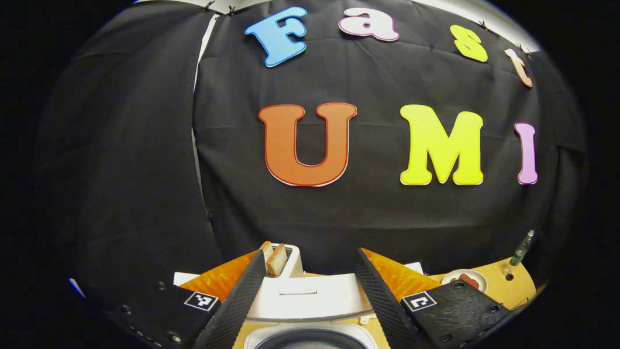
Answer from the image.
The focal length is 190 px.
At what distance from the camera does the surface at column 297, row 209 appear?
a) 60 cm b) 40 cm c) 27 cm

a)

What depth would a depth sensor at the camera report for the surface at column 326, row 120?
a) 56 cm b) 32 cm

a)

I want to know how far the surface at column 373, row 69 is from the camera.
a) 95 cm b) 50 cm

b)

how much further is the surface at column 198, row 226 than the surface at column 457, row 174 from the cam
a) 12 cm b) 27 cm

a)

